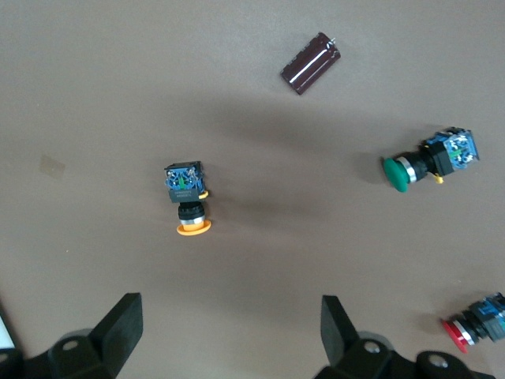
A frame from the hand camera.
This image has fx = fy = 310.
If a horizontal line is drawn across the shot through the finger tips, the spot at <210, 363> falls below it.
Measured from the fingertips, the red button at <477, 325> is 35.6 cm away.
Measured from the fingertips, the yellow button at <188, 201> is 18.6 cm away.
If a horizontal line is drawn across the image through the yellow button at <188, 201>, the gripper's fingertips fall below it.
